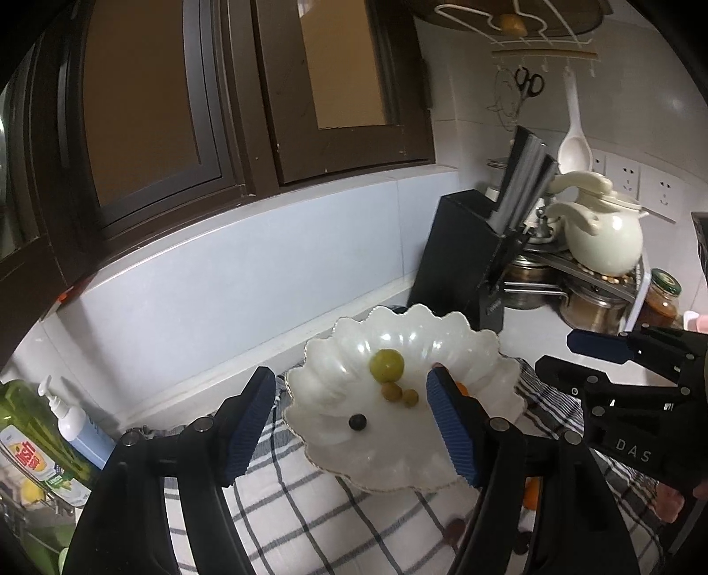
The additional distance from the camera to pixel (466,174), beyond the dark berry at pixel (357,421), is 0.195 metres.
The estimated depth of the green grape at pixel (386,364) from the camera is 0.354 metres.
The camera is separated from the white scalloped shell-shaped plate at pixel (452,341) by 0.375 metres.
Pixel (255,460) has a depth from the camera of 0.289 metres.
The dark berry at pixel (357,421) and the white scalloped shell-shaped plate at pixel (452,341) are 0.177 metres apart.
From the viewpoint of this photo, pixel (266,288) is 0.367 metres away.
Taking depth into account, pixel (255,460) and the green grape at pixel (386,364) are 0.217 metres apart.
